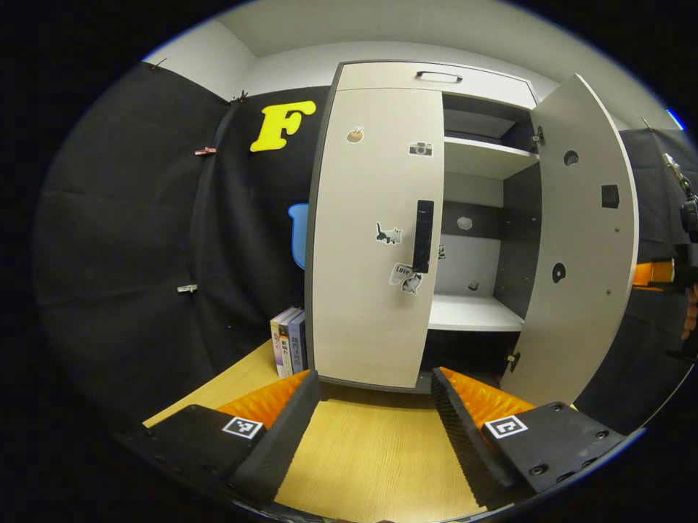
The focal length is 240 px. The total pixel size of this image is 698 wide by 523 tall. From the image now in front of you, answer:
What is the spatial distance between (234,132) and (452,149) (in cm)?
101.2

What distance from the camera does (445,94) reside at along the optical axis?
37.1 centimetres

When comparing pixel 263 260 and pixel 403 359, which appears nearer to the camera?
pixel 403 359

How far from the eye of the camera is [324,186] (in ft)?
1.51

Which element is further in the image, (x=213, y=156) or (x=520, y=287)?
(x=213, y=156)

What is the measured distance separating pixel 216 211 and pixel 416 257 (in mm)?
952

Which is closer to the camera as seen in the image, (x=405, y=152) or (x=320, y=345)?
(x=405, y=152)

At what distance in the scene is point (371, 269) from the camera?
461 millimetres

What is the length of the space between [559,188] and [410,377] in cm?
58.5

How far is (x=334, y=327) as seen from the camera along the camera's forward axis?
50.4 centimetres

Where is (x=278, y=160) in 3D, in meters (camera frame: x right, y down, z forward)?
(-0.314, -0.486, 0.880)

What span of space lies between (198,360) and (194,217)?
79.5 centimetres

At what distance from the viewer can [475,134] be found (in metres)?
0.56

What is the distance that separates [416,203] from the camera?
1.379ft

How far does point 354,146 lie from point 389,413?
77.5cm

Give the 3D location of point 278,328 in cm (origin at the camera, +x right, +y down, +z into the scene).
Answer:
(-21.2, 22.4, 64.3)

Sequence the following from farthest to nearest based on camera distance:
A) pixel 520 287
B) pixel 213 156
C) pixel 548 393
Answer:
pixel 213 156, pixel 520 287, pixel 548 393

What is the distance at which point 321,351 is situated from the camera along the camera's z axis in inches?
20.70

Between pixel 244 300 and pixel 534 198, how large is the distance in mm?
1158

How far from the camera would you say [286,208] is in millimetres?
906

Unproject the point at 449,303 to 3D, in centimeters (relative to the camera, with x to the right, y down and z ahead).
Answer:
(28.8, 13.8, 61.5)

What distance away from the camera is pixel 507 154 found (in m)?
0.39

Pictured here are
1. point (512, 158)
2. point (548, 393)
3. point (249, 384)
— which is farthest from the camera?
point (249, 384)
